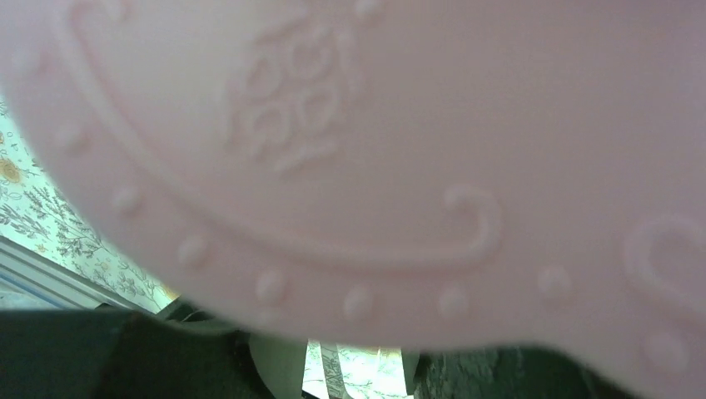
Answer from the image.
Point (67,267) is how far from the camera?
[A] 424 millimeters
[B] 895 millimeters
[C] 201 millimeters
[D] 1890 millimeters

[A]

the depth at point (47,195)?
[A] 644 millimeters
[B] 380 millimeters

[B]

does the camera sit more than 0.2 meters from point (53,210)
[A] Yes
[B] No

[A]

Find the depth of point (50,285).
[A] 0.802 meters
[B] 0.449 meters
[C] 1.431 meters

[B]

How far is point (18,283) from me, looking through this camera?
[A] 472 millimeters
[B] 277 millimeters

[A]

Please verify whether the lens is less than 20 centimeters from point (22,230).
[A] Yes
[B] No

[B]

